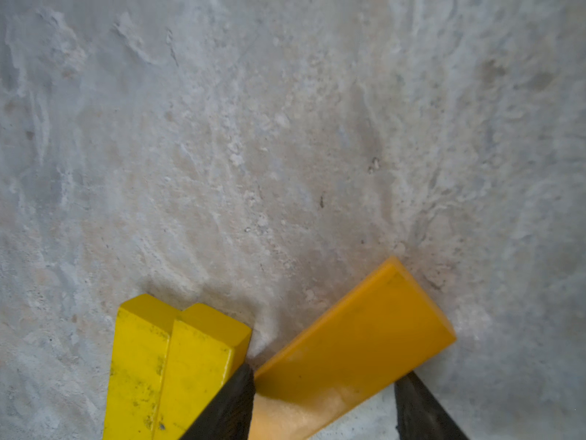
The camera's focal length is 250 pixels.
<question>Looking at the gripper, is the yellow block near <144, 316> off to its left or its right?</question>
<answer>left</answer>
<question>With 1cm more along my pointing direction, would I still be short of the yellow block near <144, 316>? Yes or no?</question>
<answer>yes</answer>
